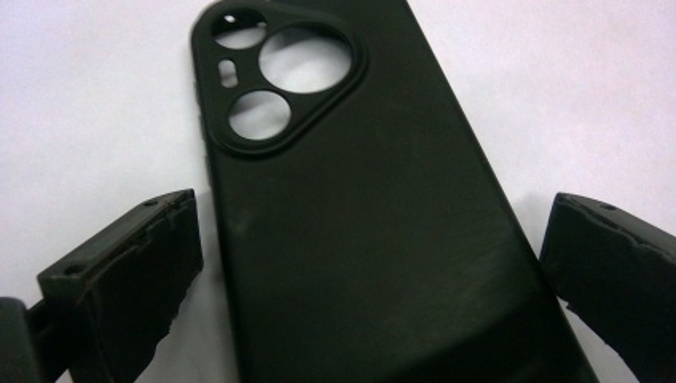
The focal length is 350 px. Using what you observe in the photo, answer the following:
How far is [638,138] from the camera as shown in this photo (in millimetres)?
110

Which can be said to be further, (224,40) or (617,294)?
(224,40)

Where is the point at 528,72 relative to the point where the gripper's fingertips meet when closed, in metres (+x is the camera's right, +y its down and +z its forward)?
(0.056, -0.048, 0.008)

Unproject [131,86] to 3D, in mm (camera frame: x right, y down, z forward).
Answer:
(-70, -36, 117)

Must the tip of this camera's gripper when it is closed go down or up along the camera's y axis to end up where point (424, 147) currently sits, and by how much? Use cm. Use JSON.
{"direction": "up", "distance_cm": 1.9}

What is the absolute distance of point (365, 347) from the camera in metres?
0.075

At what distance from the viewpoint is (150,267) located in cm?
6.8

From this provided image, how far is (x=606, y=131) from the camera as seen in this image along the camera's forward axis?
0.110 m

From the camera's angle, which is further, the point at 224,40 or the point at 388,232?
the point at 224,40

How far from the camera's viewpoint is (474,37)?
12.6 cm

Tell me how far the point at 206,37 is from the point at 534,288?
11.5 centimetres

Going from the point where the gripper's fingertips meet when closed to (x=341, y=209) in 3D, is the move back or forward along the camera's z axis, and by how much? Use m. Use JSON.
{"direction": "back", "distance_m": 0.026}

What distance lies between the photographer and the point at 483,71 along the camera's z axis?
0.394ft

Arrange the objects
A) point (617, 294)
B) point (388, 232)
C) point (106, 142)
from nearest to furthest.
point (617, 294) < point (388, 232) < point (106, 142)

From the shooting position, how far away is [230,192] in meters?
0.089

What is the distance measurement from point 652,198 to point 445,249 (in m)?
0.070

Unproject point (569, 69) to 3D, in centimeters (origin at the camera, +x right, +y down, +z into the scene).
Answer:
(8.2, -4.3, 12.1)

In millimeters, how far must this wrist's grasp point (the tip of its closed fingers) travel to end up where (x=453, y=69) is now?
58

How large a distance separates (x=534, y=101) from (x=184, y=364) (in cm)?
13.1

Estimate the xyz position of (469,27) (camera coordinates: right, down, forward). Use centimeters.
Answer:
(5.0, -6.1, 12.8)

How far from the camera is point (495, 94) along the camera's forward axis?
11.6cm

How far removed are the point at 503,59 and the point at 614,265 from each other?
8.5 cm

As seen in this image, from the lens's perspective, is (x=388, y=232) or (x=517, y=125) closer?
(x=388, y=232)

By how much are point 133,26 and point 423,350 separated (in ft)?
0.475

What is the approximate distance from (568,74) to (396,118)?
7.1cm

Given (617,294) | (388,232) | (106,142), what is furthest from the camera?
(106,142)

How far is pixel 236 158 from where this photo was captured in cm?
9.3
